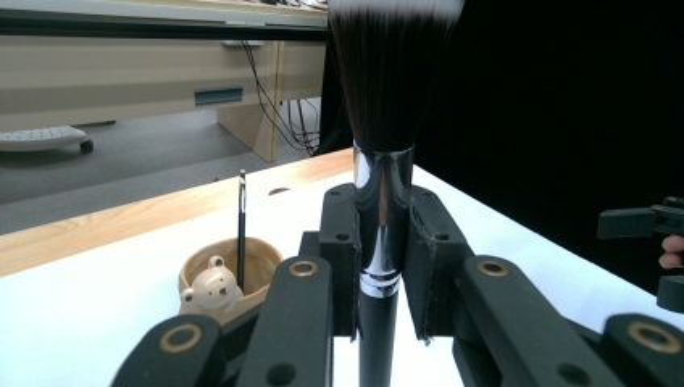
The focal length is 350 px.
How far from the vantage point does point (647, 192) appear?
0.87 metres

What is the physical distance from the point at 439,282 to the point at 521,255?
17.51 inches

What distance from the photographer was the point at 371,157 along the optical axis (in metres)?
0.08

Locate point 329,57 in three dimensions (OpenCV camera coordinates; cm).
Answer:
(-5.4, -57.3, 146.6)

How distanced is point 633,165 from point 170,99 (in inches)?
60.42

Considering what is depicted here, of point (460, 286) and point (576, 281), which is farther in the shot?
point (576, 281)

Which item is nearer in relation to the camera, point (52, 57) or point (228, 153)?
point (52, 57)

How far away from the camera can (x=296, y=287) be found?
0.213ft

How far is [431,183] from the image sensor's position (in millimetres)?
602

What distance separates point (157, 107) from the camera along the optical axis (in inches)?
53.81

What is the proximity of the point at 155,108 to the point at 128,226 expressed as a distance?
1.12 metres

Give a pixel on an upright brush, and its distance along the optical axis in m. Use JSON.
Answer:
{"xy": [384, 162], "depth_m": 0.082}

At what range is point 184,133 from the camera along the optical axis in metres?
2.00

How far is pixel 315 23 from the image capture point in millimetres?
1553

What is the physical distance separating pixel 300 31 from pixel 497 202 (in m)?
0.90

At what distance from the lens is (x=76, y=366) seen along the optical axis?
261 mm

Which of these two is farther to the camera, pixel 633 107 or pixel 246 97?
pixel 246 97

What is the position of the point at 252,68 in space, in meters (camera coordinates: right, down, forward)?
(-0.393, -0.548, 1.524)
